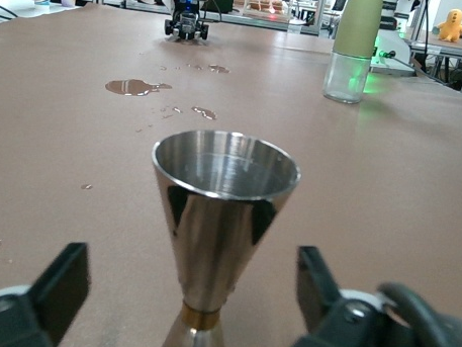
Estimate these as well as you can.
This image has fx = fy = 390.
The jigger at pixel (226, 183): offset from the fingertips, in the hand frame? Round it.

Right by 1 cm, then up by 4 cm, then back by 2 cm.

